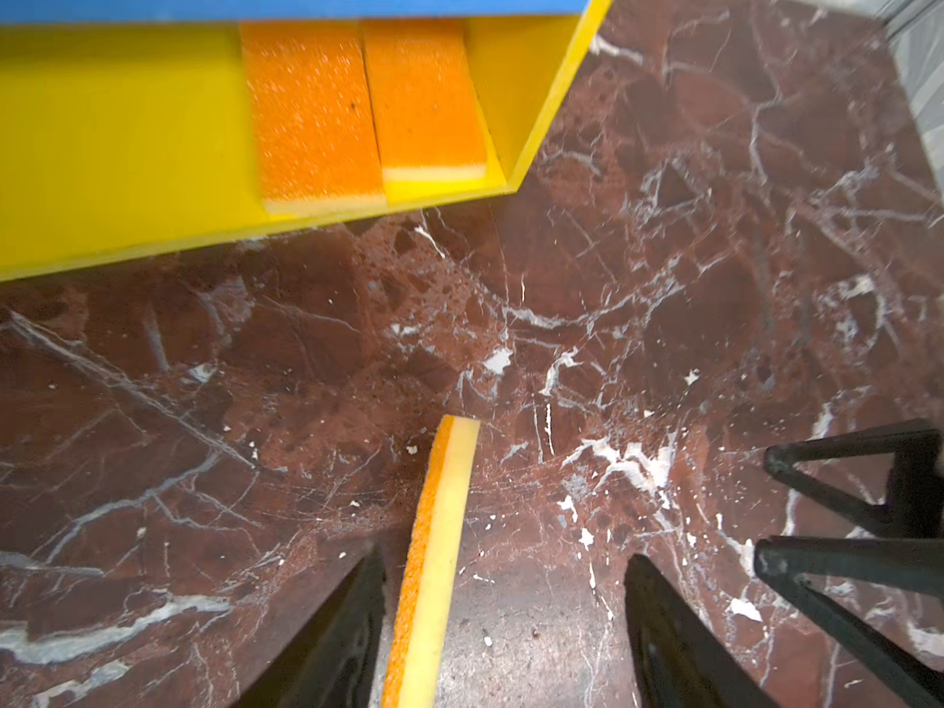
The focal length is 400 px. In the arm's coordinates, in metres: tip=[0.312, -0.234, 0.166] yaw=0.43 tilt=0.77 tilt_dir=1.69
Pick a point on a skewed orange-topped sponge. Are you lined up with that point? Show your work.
Skewed orange-topped sponge: pixel (319, 163)
Where the gripper would land if it went straight down: (443, 528)
Gap right in the picture ≈ -0.074 m
Gap up in the picture ≈ 0.187 m
Picture right, in the arm's axes = (cos(yaw), sin(yaw)) = (cos(0.43), sin(0.43)) = (0.909, 0.417)
Picture up, in the arm's axes = (-sin(yaw), cos(yaw)) = (-0.417, 0.909)
Move = gap right × picture right + gap up × picture up = -0.074 × (0.909, 0.417) + 0.187 × (-0.417, 0.909) = (-0.145, 0.139) m
New position = tip + move = (0.312, -0.234) + (-0.145, 0.139) = (0.167, -0.095) m
Distance to move = √((-0.145)² + 0.139²) = 0.201 m
Lined up (within 0.02 m)? 0.201 ≥ 0.02, so no
